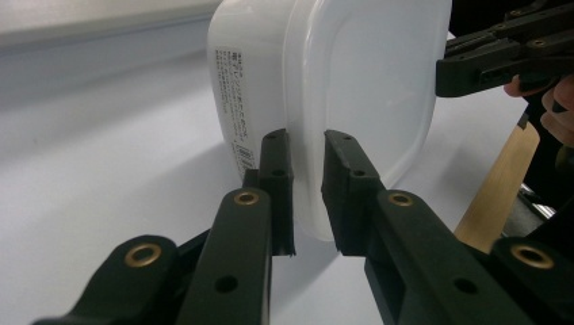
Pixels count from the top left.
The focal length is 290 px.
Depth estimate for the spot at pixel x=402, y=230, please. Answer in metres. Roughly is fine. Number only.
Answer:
0.06
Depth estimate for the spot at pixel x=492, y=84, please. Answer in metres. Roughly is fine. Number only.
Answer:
0.17
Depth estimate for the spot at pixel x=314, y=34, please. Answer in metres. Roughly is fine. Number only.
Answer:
0.10
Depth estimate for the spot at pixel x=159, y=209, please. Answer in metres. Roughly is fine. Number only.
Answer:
0.16
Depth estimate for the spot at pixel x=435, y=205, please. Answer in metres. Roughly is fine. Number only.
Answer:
0.24
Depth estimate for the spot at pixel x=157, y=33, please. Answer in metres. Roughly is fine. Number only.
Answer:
0.22
